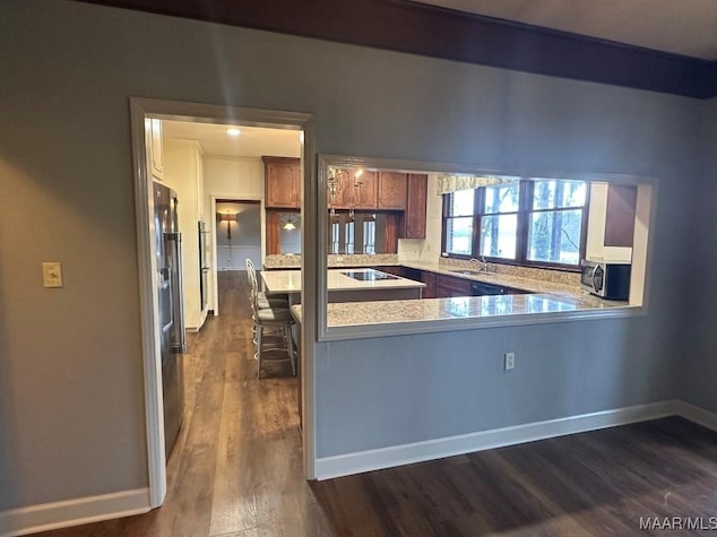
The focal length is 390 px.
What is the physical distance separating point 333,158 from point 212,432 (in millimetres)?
2139

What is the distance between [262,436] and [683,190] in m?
3.64

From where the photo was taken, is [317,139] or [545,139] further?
[545,139]

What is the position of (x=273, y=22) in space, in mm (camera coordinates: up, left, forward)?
(1222, 423, 1926)

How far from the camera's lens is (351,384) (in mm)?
2321

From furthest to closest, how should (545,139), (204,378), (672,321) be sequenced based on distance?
1. (204,378)
2. (672,321)
3. (545,139)

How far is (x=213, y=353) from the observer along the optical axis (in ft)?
15.2

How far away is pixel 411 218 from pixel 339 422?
488cm

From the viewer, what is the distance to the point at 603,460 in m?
2.50

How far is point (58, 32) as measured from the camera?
5.69 ft

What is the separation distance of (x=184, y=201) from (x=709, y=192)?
5.86 meters

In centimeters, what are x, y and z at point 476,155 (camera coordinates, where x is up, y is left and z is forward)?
(71, -74, 243)

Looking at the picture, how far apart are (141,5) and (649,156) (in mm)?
3314

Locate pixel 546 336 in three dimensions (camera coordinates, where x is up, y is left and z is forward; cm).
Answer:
(-48, -133, 273)

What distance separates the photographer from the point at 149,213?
197cm

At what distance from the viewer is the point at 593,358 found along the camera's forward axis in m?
2.88

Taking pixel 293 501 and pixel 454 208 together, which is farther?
pixel 454 208

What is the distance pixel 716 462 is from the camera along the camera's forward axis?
2473 millimetres

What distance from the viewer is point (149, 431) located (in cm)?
200

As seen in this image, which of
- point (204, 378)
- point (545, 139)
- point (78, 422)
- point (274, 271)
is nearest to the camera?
point (78, 422)

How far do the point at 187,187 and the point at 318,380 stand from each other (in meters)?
4.50

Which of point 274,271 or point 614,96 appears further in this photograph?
point 274,271

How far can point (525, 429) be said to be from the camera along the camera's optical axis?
8.93 ft
